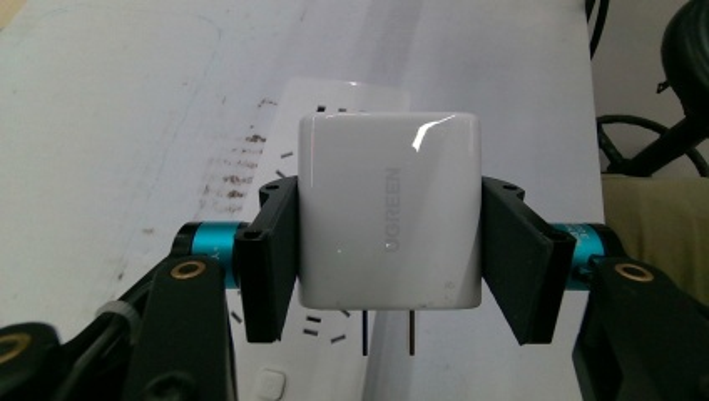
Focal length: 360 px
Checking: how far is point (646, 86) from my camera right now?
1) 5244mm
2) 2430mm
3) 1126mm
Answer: 3) 1126mm
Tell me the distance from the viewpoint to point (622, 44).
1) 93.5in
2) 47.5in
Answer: 2) 47.5in
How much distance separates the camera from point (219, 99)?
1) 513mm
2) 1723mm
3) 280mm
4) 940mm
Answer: 3) 280mm
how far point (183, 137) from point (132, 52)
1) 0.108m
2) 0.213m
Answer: 1) 0.108m
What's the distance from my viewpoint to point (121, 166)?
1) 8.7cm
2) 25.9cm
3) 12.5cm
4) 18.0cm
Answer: 2) 25.9cm
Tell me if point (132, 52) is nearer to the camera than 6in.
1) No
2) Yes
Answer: 1) No
